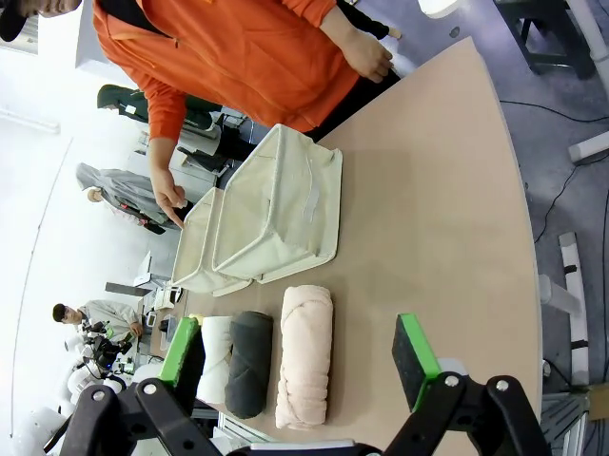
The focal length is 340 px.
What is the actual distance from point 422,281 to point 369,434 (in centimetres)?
21.1

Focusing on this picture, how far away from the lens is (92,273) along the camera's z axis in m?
4.698

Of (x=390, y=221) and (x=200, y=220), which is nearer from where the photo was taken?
(x=390, y=221)

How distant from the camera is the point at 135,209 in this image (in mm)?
2809

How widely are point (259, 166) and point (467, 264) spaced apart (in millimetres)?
485

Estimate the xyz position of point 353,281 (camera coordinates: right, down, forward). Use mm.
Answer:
(71, 69, 510)

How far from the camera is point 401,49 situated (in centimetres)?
189.1

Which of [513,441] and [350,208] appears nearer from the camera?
[513,441]

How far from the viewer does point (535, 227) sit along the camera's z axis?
1015 mm

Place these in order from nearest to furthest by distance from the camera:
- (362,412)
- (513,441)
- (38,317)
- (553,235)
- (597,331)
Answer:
(513,441) → (362,412) → (597,331) → (553,235) → (38,317)

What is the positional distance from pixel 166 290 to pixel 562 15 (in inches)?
109.35

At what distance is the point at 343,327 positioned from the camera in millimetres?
498

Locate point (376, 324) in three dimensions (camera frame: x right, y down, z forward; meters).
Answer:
(0.095, 0.119, 0.446)

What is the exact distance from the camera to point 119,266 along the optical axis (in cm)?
497.7

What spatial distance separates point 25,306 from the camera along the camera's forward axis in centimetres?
391.3

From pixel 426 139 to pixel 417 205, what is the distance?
0.099 metres

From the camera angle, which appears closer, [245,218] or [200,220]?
[245,218]

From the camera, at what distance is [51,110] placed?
437.0 cm

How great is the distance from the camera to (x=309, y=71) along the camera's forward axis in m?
0.683

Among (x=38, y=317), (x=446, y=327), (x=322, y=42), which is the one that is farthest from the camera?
(x=38, y=317)

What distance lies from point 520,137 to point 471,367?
1178mm

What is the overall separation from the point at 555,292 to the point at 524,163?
65.1cm

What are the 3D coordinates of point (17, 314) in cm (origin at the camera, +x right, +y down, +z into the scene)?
(-433.5, 119.6, 379.2)
